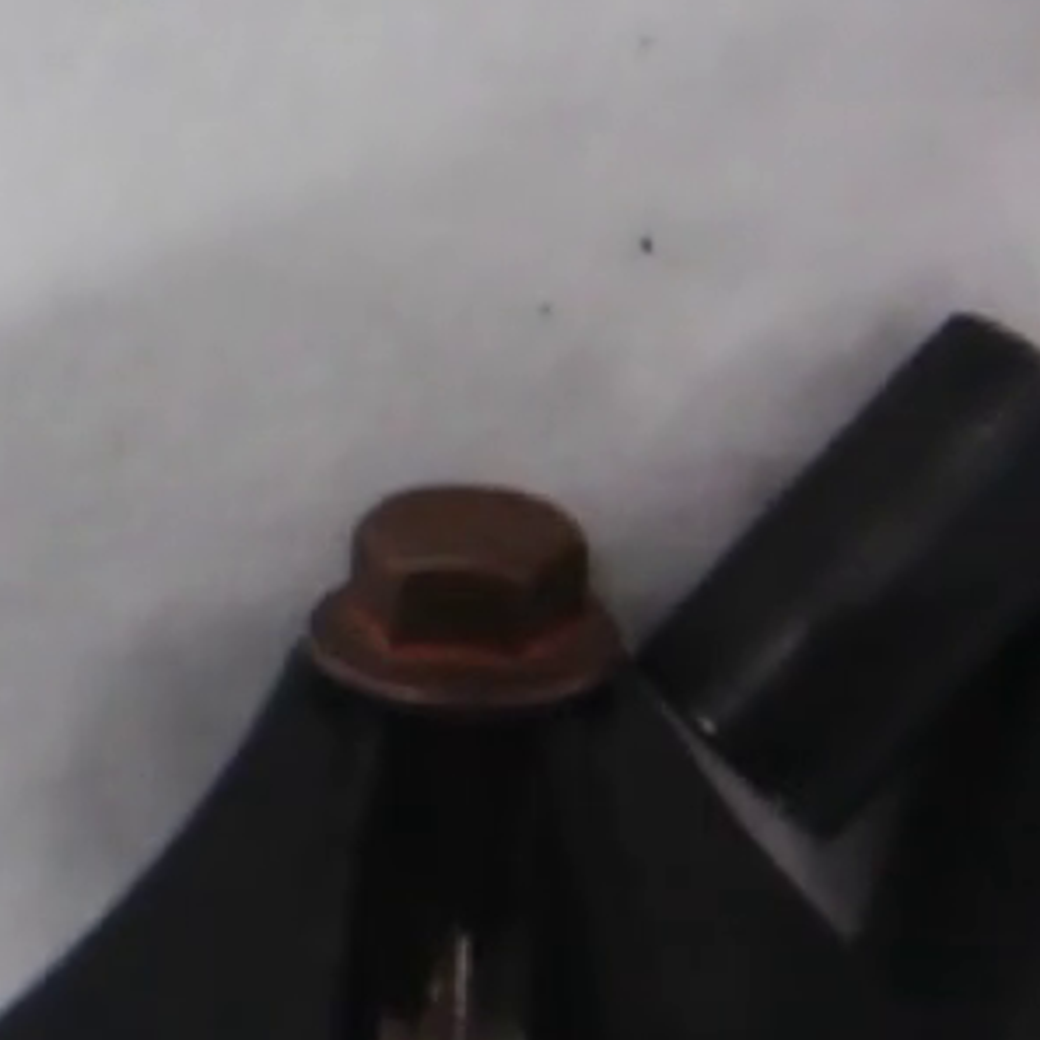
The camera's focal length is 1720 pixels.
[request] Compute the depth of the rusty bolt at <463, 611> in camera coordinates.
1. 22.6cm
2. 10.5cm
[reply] 2.
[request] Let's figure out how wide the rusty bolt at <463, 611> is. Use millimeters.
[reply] 17mm
